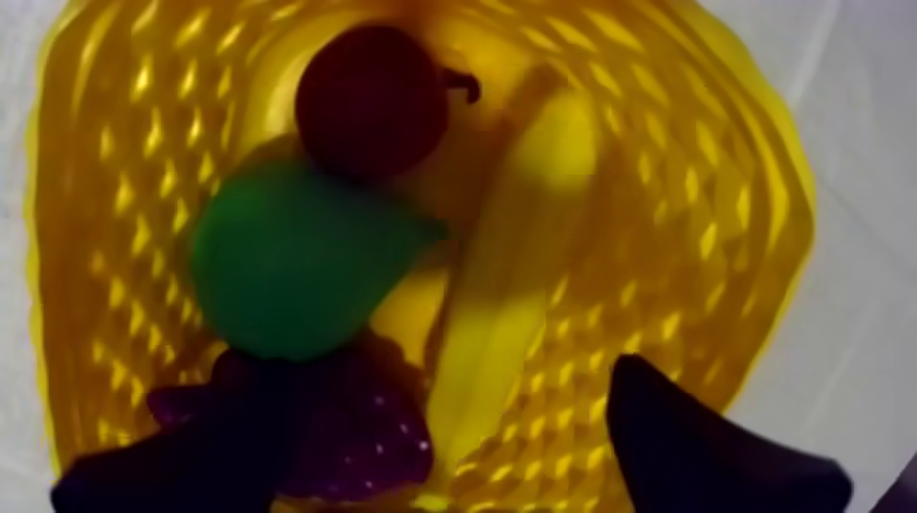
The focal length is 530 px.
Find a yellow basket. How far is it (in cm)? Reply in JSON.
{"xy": [708, 205], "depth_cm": 15.0}
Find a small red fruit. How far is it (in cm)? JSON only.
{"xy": [373, 100], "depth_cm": 14.0}
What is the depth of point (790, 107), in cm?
21.4
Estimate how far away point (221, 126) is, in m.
0.151
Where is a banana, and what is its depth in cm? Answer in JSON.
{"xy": [512, 273], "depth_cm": 18.6}
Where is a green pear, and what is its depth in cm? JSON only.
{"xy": [294, 259], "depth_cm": 14.2}
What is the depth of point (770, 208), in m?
0.126
